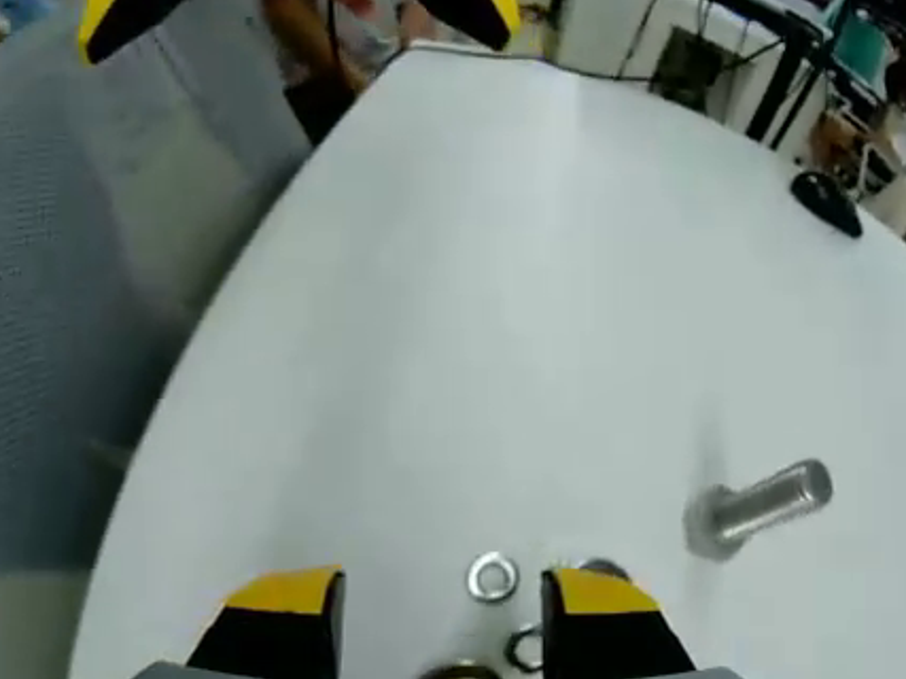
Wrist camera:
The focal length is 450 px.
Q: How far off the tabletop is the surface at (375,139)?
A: It's 0mm up.
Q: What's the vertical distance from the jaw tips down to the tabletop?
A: The tips are 26mm up.
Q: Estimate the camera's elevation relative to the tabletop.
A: The camera is at 165mm.
